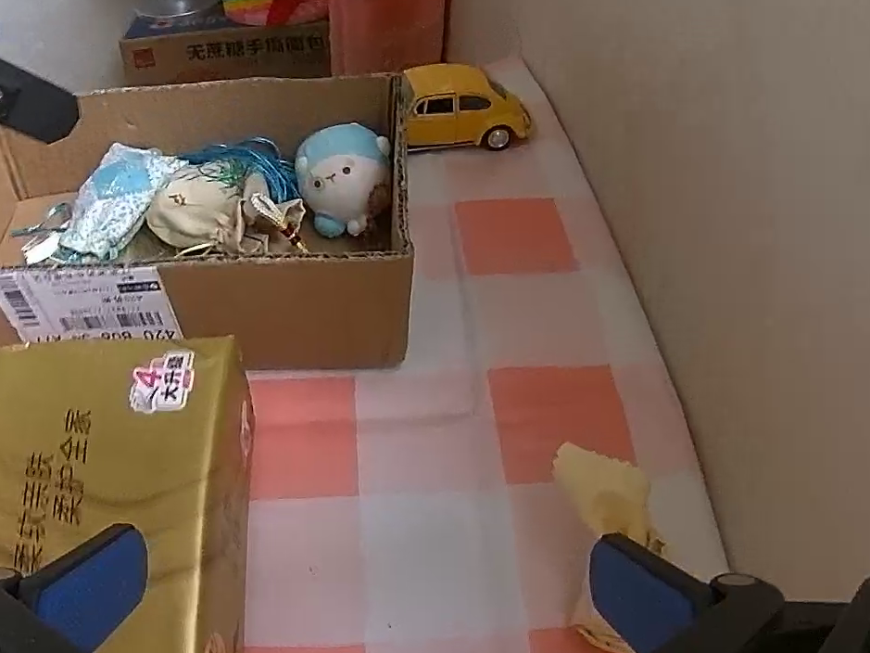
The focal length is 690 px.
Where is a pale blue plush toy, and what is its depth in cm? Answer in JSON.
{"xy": [346, 160], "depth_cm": 30.5}
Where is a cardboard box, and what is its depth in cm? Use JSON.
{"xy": [335, 306], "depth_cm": 25.7}
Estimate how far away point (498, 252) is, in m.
0.333
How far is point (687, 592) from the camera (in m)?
0.092
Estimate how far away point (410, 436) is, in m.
0.270
